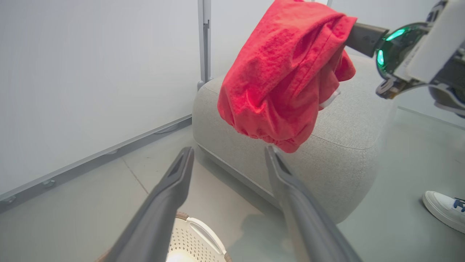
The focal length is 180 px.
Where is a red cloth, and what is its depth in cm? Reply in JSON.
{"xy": [292, 63], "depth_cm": 14.0}
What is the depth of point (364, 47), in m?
0.15
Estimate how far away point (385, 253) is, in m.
0.45
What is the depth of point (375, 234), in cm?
49.1
